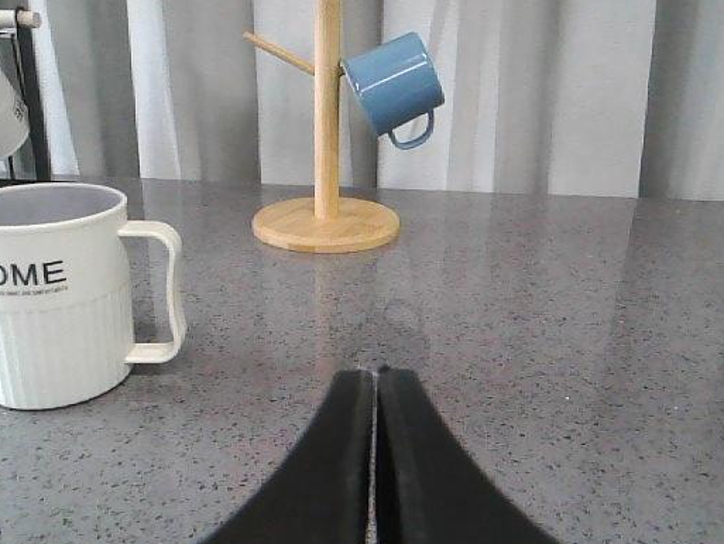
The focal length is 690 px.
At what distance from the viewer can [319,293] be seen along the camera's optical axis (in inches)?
19.34

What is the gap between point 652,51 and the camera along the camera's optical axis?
27.38 inches

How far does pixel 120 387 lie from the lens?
1.223 ft

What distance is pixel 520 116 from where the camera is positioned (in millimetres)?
734

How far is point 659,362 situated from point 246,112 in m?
0.545

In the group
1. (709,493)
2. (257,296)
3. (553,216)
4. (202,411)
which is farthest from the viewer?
(553,216)

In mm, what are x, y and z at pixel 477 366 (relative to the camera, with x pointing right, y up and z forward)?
(66, -54, 396)

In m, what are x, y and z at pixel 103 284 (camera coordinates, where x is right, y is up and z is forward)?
(-0.127, -0.006, 0.345)

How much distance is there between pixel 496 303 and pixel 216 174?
1.449ft

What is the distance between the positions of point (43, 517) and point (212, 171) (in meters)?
0.567

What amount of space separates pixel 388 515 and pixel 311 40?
670 millimetres

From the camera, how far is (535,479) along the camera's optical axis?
30.3cm

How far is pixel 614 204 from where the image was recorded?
71.4 cm

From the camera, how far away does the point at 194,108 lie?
0.770 metres

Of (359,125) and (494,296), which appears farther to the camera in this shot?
(359,125)

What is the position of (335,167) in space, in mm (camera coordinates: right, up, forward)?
(-24, 92, 605)

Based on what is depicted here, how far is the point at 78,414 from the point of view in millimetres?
350

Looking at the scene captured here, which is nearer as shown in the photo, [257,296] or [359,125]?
[257,296]

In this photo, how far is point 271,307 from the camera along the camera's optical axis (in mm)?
467

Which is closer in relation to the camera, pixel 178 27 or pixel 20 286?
pixel 20 286

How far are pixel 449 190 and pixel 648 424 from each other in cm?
45.2

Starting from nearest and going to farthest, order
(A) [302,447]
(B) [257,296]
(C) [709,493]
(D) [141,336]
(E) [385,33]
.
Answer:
(A) [302,447] < (C) [709,493] < (D) [141,336] < (B) [257,296] < (E) [385,33]

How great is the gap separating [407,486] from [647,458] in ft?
0.908
